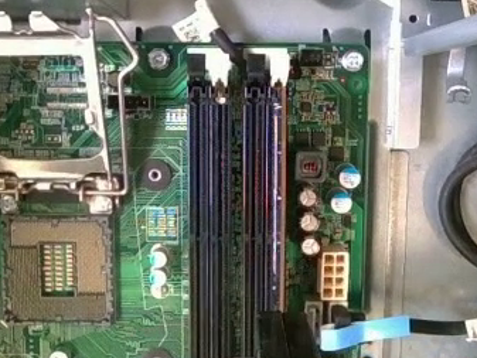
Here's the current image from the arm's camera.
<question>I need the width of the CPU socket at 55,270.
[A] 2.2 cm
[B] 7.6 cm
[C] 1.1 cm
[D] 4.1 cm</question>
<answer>D</answer>
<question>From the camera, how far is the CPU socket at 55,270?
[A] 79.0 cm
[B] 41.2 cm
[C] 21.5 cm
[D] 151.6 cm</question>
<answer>C</answer>
